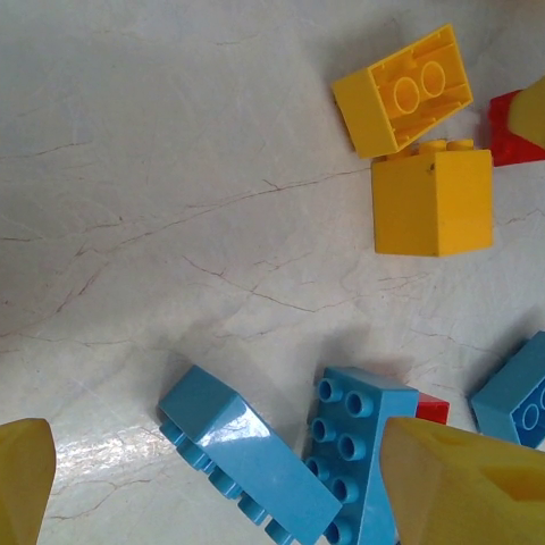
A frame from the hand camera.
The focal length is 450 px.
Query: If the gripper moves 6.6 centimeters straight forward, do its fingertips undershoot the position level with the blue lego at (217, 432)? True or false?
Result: false
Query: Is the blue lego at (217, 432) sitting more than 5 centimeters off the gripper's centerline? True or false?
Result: false
